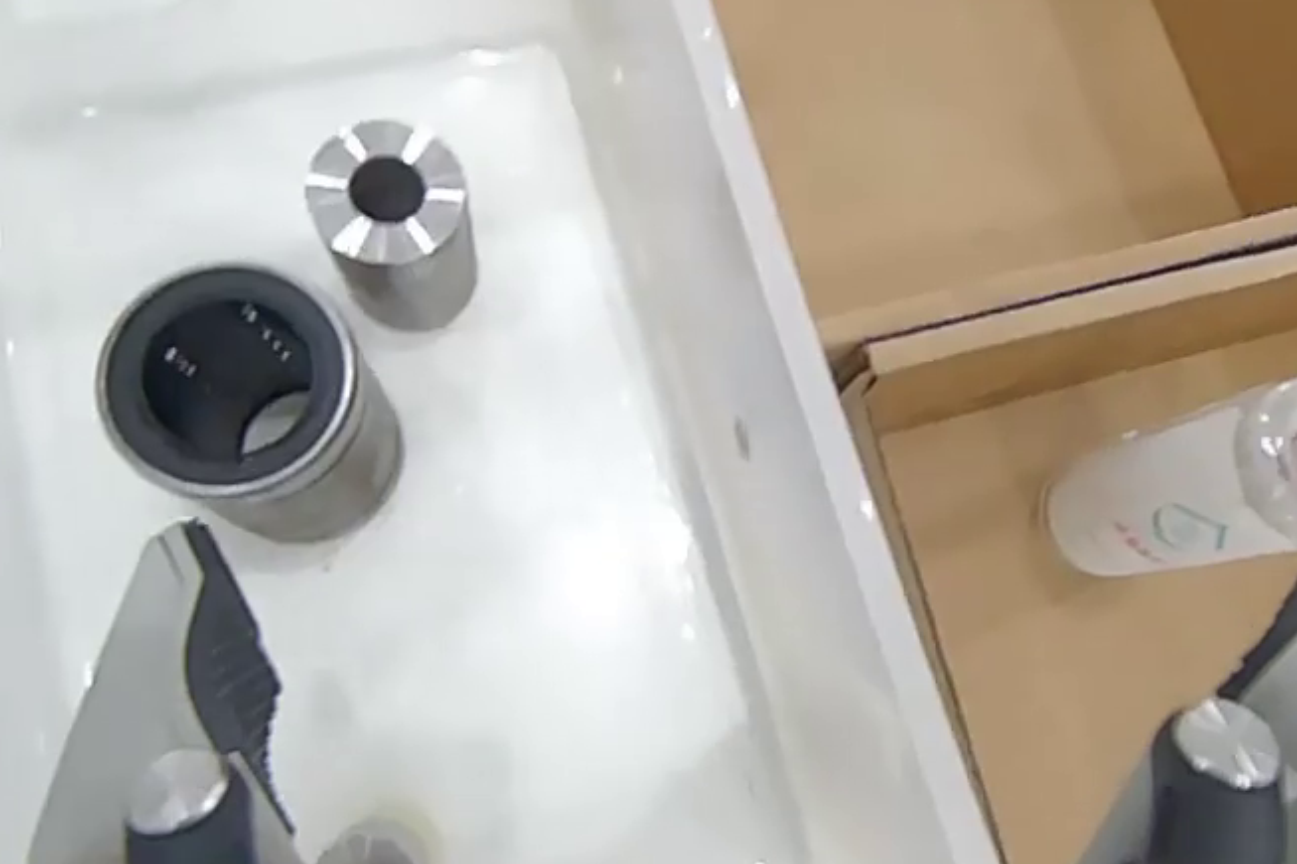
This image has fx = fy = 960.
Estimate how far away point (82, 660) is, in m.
0.238
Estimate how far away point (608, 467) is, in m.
0.276
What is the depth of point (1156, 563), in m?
0.258
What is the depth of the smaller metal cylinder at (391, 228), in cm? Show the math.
Real size ≈ 3.5 cm
Edges: (335, 257), (468, 190)
Apparent size = sqrt((468 - 335)^2 + (257 - 190)^2) = 149 px
Distance = focal length * real size / apparent size = 960 * 3.5 / 149 = 22.6 cm
